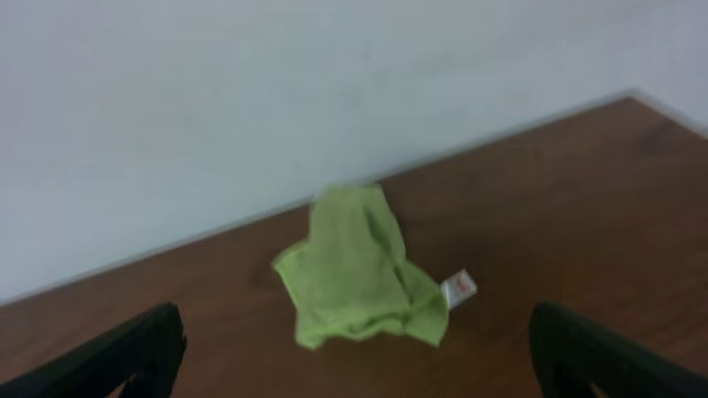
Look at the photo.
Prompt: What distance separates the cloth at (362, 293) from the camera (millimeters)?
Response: 320 mm

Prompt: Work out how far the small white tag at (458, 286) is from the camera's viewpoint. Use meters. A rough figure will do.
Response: 0.34 m

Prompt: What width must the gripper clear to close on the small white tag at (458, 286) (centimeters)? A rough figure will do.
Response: 3 cm

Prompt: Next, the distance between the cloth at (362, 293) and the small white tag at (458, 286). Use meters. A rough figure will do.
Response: 0.09 m

